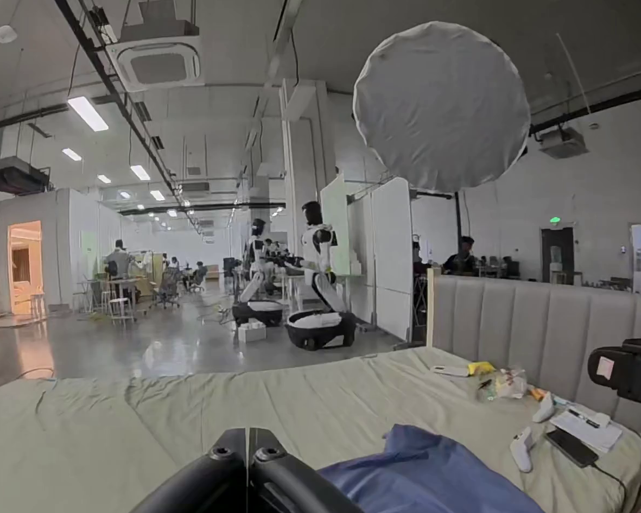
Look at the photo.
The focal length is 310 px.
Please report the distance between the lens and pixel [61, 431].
Depth: 51.9 centimetres.
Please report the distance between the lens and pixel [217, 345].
Depth: 340.5 centimetres.
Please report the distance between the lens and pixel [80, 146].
Depth: 580.5 centimetres.
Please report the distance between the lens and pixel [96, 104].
Depth: 372.3 centimetres.
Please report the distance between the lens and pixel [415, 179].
Depth: 156.8 centimetres.
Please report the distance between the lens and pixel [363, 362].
Depth: 127.6 centimetres.
